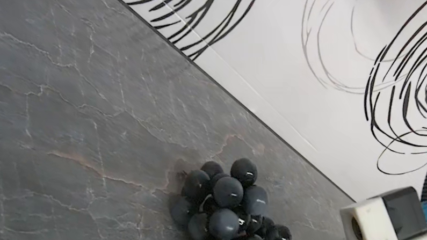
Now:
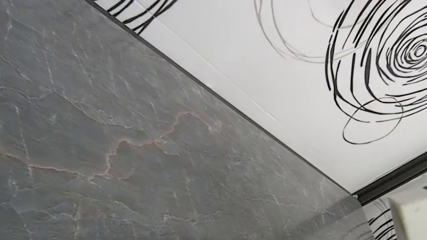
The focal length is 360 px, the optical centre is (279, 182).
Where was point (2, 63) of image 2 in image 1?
[85, 83]
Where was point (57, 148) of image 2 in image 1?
[126, 162]
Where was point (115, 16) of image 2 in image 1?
[174, 43]
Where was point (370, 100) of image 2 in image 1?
[406, 131]
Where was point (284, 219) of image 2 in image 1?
out of view
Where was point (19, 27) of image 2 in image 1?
[99, 51]
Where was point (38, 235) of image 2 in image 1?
out of view
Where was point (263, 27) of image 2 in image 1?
[308, 57]
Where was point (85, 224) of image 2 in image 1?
[146, 234]
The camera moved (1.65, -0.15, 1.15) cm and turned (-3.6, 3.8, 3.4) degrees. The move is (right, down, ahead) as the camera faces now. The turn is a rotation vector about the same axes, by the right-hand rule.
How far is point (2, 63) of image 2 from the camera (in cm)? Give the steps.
In image 1: (85, 83)
Lens distortion: small, but non-square pixels can throw off triangulation
Estimated depth: about 21.2 cm
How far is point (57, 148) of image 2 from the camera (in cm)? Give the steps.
In image 1: (126, 162)
Lens distortion: small
Corrected for the turn = (126, 162) rotated by (3.6, -3.8, -3.4) degrees = (94, 148)
Disparity in x = 94 - 57 = 37 px
Pixels from centre = 94 - 279 = -185 px
Depth = (focal length * move right - pixels from centre * move ahead) / disparity = (360 * 1.65 - (-185) * 1.15) / 37 = (594 - (-212.75)) / 37 = 806.75 / 37 = 21.8 cm
